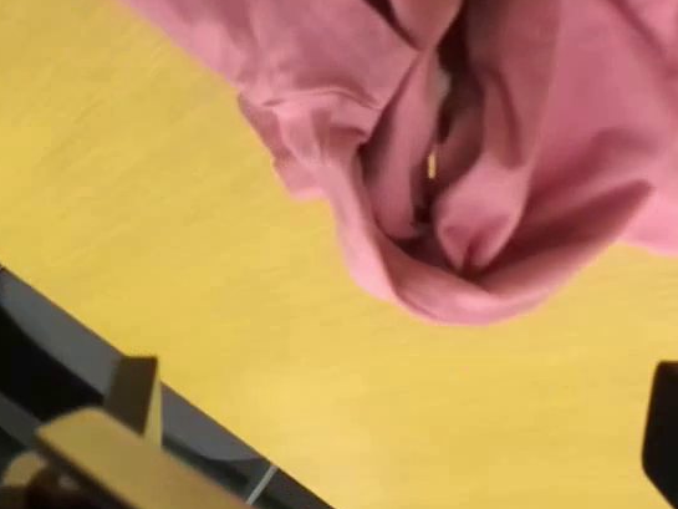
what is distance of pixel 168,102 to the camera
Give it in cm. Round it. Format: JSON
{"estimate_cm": 46}
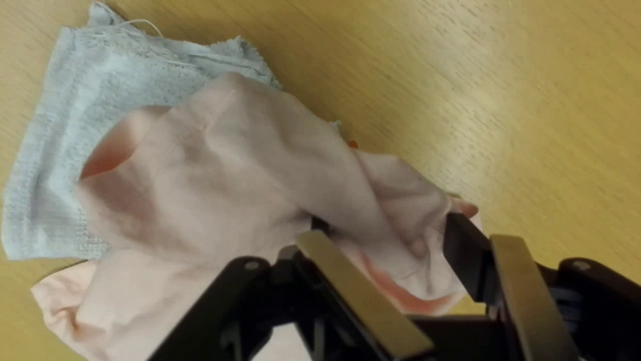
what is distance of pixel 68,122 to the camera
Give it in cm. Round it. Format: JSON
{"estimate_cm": 26}
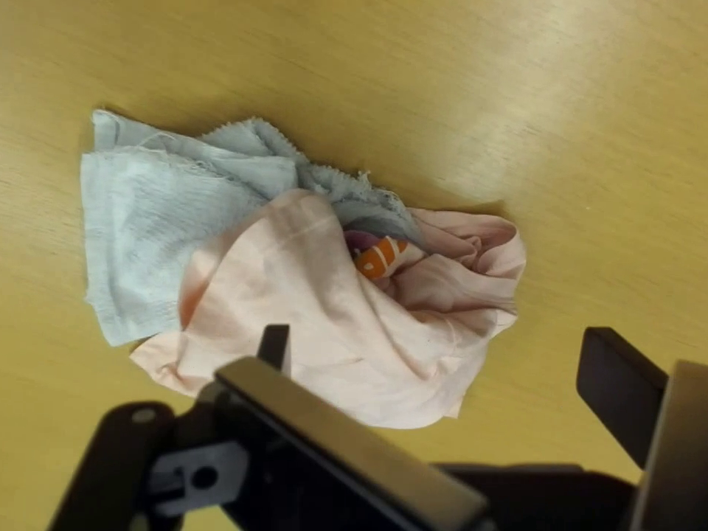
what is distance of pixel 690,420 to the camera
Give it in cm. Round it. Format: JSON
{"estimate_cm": 10}
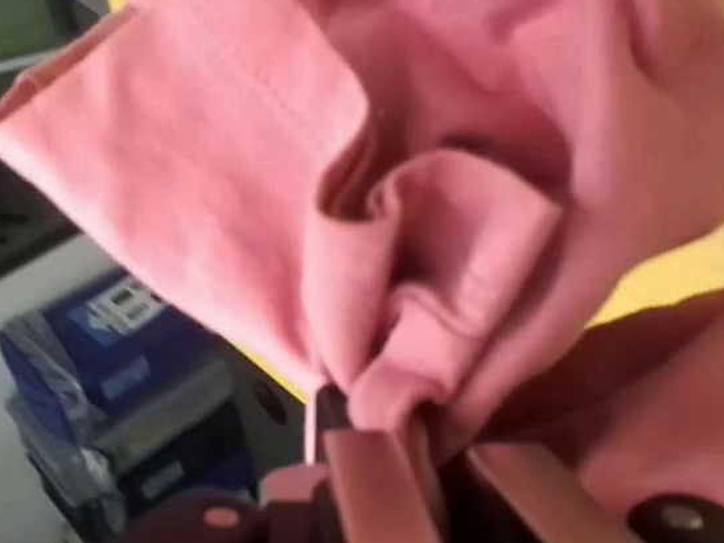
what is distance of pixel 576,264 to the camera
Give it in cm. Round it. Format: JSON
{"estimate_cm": 14}
